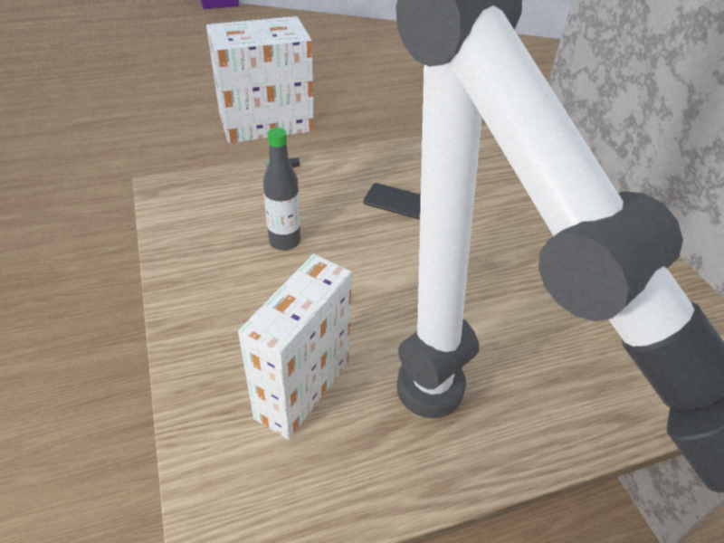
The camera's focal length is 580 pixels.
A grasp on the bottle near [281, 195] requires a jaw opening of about 0.058 m.
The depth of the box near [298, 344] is 0.695 m.
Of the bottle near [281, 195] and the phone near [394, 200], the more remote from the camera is the phone.
